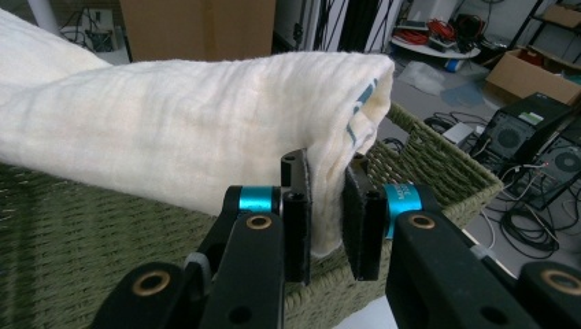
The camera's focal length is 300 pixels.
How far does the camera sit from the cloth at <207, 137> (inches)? 5.1 inches
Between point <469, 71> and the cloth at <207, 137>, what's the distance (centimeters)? 288.5 centimeters
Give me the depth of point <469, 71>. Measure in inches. 96.8 inches
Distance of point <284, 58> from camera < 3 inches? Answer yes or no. No
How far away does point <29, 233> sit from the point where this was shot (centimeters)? 27.2 centimeters
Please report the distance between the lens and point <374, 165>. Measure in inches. 13.7 inches
